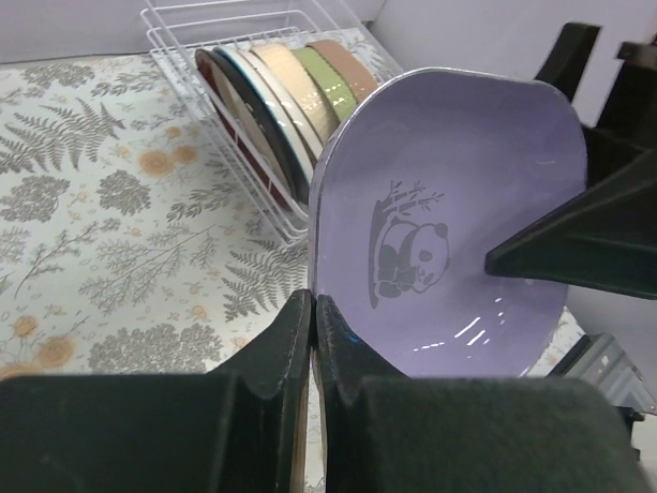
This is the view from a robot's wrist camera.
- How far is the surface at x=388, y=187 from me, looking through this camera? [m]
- 0.180 m.
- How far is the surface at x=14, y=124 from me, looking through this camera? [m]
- 0.478 m.
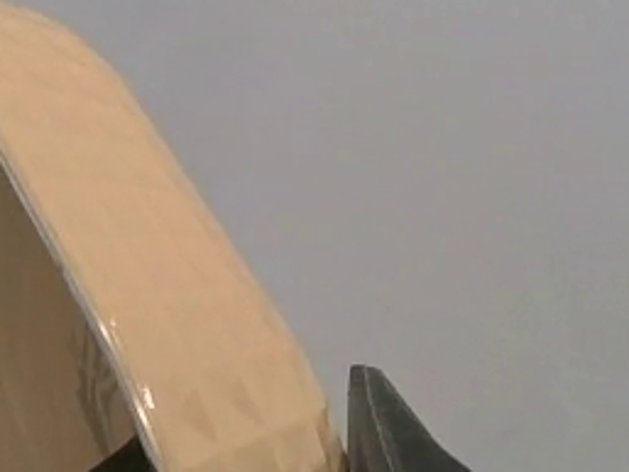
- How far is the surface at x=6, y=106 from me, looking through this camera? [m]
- 0.111 m.
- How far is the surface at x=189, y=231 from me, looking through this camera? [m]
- 0.118 m.
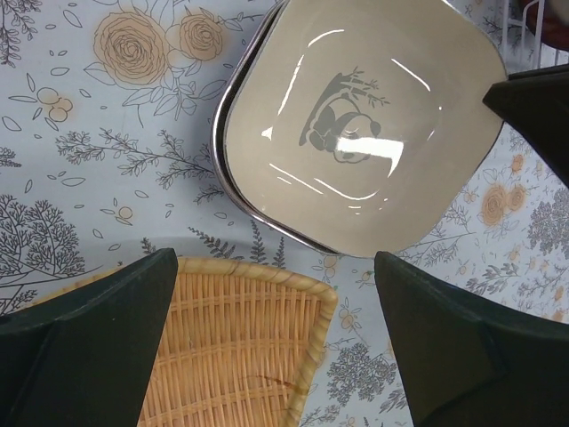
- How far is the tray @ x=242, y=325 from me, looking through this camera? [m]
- 0.235 m.
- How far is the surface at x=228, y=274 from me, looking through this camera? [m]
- 0.212 m.
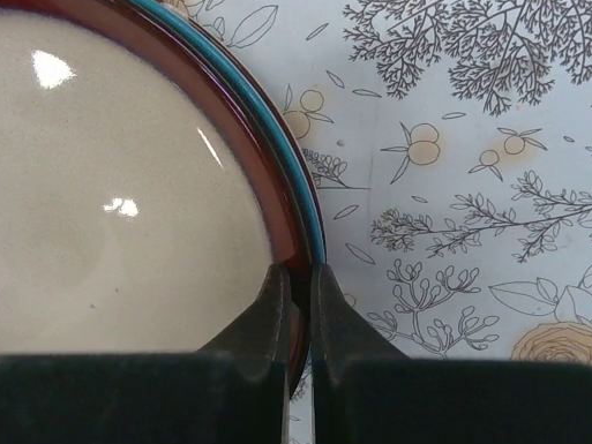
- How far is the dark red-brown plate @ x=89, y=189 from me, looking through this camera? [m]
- 0.160 m.
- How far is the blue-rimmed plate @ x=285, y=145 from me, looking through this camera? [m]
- 0.131 m.
